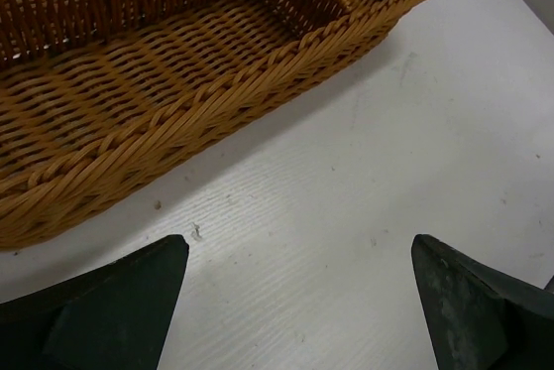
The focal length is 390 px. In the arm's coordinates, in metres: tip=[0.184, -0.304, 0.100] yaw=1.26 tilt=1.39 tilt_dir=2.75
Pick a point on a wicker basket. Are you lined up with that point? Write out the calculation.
Wicker basket: at (137, 61)
Going straight down, the gripper lands at: (242, 297)
Gap right in the picture: about -0.085 m
Gap up in the picture: about 0.143 m
Picture right, in the arm's axes = (cos(yaw), sin(yaw)) = (cos(1.26), sin(1.26)) = (0.306, 0.952)
Picture up, in the arm's axes = (-sin(yaw), cos(yaw)) = (-0.952, 0.306)
Move = gap right * picture right + gap up * picture up = -0.085 * (0.306, 0.952) + 0.143 * (-0.952, 0.306) = (-0.162, -0.037) m
New position = tip + move = (0.184, -0.304) + (-0.162, -0.037) = (0.022, -0.341) m
Length of the move = sqrt((-0.162)^2 + (-0.037)^2) = 0.166 m
Lined up (within 0.02 m)? 0.166 >= 0.02, so no
